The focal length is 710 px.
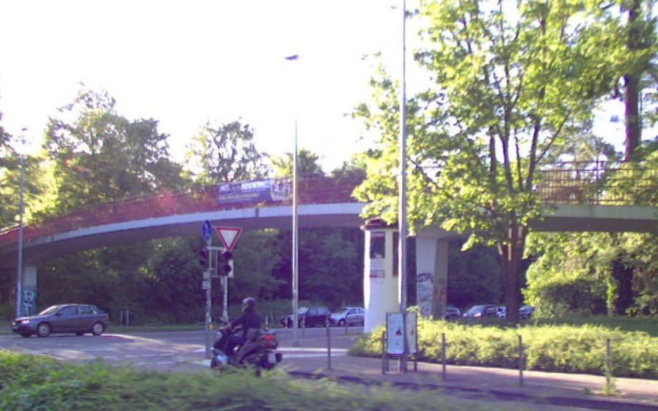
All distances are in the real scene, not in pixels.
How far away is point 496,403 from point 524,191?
7.67 meters

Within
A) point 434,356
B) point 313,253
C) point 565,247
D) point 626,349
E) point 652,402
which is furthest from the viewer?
point 313,253

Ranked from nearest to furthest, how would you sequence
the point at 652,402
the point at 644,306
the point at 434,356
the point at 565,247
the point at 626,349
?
the point at 652,402, the point at 626,349, the point at 434,356, the point at 644,306, the point at 565,247

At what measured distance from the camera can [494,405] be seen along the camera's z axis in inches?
456

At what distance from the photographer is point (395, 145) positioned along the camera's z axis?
664 inches

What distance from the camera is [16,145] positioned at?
44156 mm

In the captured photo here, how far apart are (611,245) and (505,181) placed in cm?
1381

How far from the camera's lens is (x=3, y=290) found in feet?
233

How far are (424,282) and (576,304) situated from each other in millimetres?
10574

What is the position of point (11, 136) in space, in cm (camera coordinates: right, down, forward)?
(-1974, -409, 4476)

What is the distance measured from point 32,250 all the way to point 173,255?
912cm

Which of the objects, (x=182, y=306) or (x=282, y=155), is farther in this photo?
(x=282, y=155)

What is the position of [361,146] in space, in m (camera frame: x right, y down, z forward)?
(0.87, -1.54, 19.69)

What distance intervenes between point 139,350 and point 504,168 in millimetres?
15843

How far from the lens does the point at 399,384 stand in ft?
44.7

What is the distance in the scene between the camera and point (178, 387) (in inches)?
553

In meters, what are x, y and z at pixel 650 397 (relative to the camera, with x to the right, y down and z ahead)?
(5.21, 3.03, 11.35)

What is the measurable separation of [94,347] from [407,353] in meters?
17.2

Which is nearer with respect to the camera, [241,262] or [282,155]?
[241,262]

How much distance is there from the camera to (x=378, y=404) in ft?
37.7

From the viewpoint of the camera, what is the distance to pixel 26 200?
1811 inches

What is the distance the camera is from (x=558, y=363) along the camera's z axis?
15039 millimetres

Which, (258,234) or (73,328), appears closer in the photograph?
(73,328)
